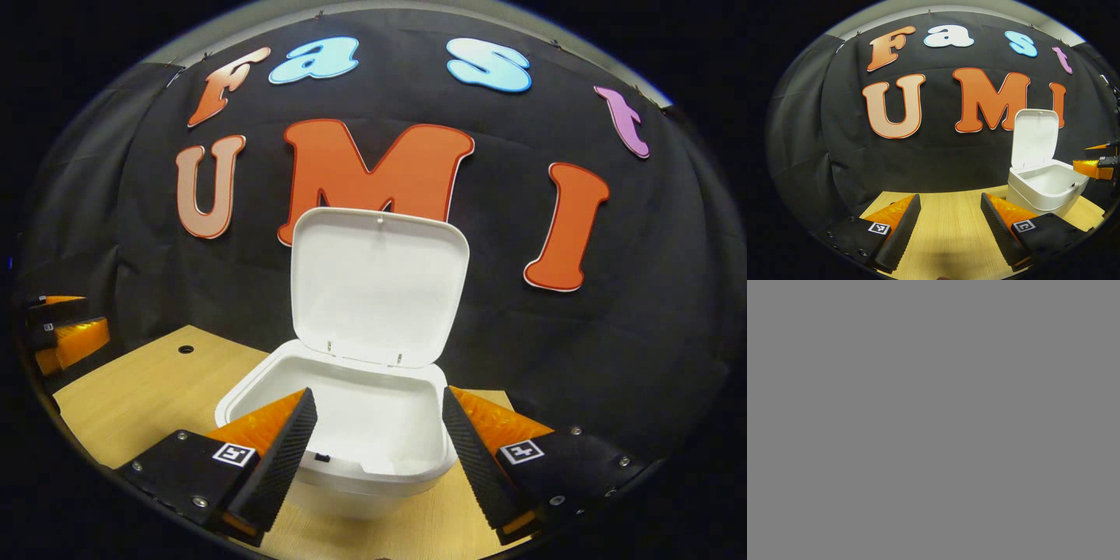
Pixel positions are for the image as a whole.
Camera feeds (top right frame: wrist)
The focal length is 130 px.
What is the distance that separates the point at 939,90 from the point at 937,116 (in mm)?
117

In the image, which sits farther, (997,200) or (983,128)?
(983,128)

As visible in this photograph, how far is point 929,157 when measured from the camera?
55.5cm

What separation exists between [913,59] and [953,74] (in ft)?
0.64

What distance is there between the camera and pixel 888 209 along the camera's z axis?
99 mm

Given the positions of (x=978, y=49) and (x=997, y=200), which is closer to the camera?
(x=997, y=200)

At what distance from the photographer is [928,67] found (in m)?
0.44

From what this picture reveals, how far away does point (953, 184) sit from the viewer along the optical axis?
600 millimetres

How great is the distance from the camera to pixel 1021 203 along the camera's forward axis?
0.22 meters

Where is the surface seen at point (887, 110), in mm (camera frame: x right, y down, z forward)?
(-197, -142, 493)

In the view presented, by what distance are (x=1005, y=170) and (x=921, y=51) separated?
0.78 m

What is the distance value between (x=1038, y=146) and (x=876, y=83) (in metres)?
0.68

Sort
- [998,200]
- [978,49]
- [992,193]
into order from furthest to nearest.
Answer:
[992,193] → [978,49] → [998,200]

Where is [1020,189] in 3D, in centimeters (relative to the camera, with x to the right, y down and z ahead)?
(21.1, 14.2, 23.2)

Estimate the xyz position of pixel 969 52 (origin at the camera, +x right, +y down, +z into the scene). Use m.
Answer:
(0.145, -0.447, 0.407)

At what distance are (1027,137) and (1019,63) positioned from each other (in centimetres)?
44.9

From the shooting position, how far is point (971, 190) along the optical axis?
625 mm

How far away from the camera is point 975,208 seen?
49.7cm

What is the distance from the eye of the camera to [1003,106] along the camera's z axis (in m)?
0.46

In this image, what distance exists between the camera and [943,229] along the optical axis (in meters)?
0.39

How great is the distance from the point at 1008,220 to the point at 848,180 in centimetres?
67.7

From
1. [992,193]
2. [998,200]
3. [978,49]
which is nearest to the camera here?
[998,200]

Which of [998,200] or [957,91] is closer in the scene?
[998,200]
